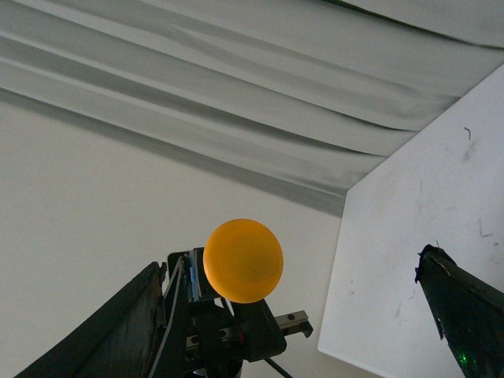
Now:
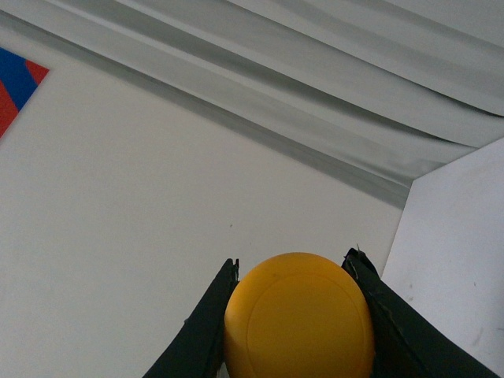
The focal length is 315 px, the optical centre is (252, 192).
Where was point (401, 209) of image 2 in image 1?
[340, 218]
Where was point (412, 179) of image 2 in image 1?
[346, 189]
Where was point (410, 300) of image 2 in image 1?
[353, 294]
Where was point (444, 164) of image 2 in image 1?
[366, 173]
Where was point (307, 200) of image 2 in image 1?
[256, 218]
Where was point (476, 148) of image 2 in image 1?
[387, 157]
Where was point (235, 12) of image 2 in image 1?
[168, 61]
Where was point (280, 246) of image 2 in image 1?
hidden
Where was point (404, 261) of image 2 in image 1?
[345, 262]
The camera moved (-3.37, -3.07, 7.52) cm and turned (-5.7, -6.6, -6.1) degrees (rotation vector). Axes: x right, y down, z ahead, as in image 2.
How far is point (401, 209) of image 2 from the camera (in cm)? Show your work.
In image 1: (340, 218)
Lens distortion: small
Corrected for the turn = (340, 218) rotated by (5.7, 6.6, 6.1) degrees = (378, 199)
Shift in x = 378 - 401 = -23 px
Pixels from centre = 378 - 252 = 126 px
Depth = (focal length * move right - pixels from centre * move ahead) / shift = (315 * (-3.37) - 126 * 7.52) / (-23) = (-1061.55 - 947.52) / (-23) = -2009.07 / (-23) = 87.4 cm
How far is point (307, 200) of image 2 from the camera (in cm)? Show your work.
In image 1: (256, 218)
Lens distortion: small
Corrected for the turn = (256, 218) rotated by (5.7, 6.6, 6.1) degrees = (291, 189)
Shift in x = 291 - 307 = -16 px
Pixels from centre = 291 - 252 = 39 px
Depth = (focal length * move right - pixels from centre * move ahead) / shift = (315 * (-3.37) - 39 * 7.52) / (-16) = (-1061.55 - 293.28) / (-16) = -1354.83 / (-16) = 84.7 cm
